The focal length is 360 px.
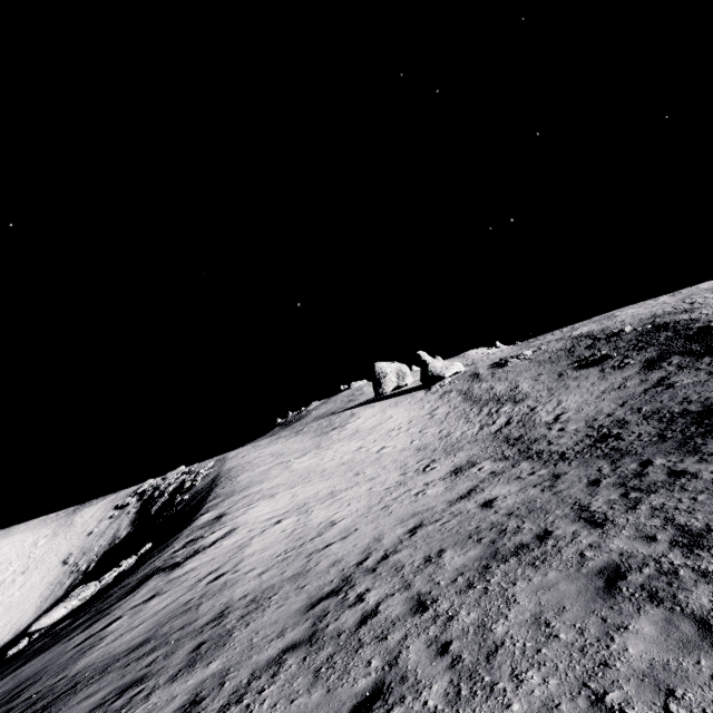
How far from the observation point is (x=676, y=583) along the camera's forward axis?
4.77m

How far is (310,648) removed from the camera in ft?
20.3

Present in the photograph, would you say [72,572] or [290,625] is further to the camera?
[72,572]

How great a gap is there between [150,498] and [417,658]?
5795cm

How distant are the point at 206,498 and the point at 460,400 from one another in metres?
28.9

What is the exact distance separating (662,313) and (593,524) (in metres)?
43.9

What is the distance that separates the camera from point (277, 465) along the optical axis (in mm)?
35875

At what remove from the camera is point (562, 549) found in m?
6.79

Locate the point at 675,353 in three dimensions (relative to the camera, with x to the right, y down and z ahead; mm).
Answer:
(24355, -213, 27203)

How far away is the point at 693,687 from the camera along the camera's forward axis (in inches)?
129

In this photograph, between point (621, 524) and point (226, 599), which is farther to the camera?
point (226, 599)

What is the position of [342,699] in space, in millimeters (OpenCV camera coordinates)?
(-182, 4482, 4664)

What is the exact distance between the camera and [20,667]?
11.1 m

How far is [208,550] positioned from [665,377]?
94.4ft

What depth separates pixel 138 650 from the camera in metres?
8.87

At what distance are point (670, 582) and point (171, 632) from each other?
1092 centimetres

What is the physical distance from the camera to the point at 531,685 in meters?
3.89

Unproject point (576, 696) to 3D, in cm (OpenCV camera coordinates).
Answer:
(220, 341, 357)

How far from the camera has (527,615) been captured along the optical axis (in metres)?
5.13

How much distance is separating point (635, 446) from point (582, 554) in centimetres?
899

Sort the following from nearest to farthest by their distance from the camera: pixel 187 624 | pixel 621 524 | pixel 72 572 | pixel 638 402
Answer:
pixel 621 524, pixel 187 624, pixel 638 402, pixel 72 572

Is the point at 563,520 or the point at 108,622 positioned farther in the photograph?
the point at 108,622

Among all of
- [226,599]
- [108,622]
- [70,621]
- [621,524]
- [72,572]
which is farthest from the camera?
[72,572]
